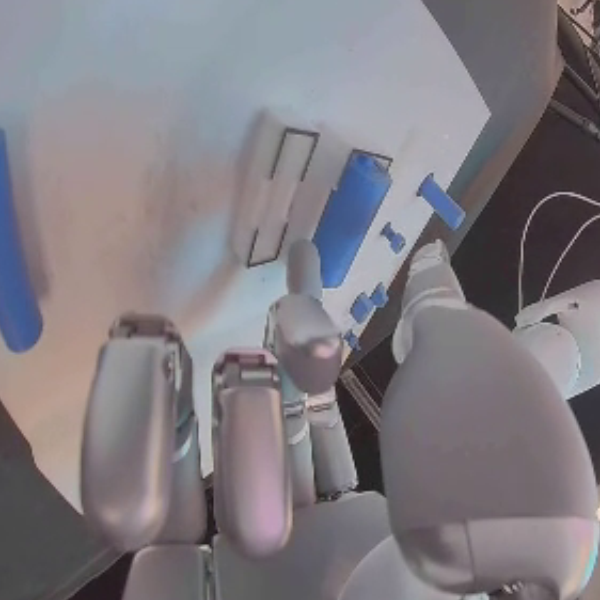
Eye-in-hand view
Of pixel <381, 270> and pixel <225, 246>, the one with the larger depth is pixel <381, 270>.
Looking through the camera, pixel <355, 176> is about 128 mm away.
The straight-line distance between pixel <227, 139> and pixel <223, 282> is 62 mm.
